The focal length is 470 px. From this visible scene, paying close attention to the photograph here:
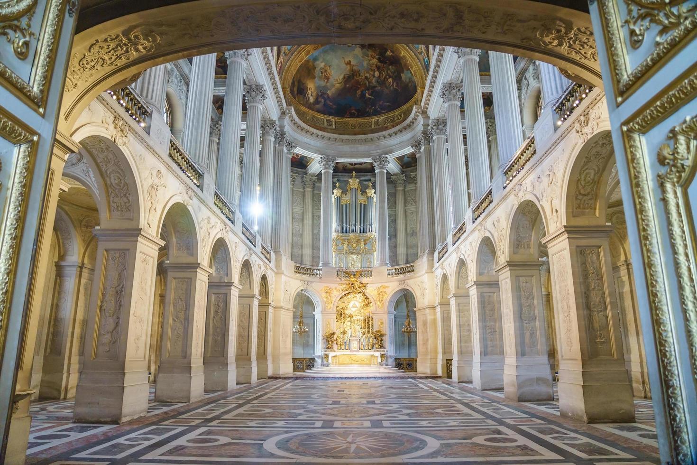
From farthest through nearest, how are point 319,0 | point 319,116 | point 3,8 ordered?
point 319,116 → point 319,0 → point 3,8

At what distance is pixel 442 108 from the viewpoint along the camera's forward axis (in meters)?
24.1

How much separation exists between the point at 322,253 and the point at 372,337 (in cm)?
569

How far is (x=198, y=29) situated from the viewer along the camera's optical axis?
5.63 m

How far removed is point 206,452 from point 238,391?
9.02m

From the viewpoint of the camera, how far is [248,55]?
19.1 m

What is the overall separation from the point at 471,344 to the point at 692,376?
15.5m

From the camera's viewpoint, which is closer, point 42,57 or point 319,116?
point 42,57

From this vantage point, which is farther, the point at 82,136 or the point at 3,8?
the point at 82,136

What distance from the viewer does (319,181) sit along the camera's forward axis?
1308 inches

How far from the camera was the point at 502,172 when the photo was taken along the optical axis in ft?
42.9

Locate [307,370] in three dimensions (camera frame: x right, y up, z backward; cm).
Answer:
(-222, -755, -2580)

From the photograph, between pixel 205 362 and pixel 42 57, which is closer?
pixel 42 57

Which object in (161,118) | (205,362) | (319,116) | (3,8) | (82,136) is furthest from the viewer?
(319,116)

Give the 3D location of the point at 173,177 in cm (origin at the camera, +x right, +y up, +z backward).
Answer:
(-405, 128, -1088)

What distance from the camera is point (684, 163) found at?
9.04 ft

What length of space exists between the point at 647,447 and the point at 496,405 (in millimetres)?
4675

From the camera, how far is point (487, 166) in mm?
16469

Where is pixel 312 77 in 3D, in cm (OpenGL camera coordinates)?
(-217, 927, -2811)

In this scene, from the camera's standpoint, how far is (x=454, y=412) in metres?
9.41

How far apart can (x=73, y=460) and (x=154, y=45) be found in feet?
16.3

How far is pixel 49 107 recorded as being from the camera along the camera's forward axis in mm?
3379

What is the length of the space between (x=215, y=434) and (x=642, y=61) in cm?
693
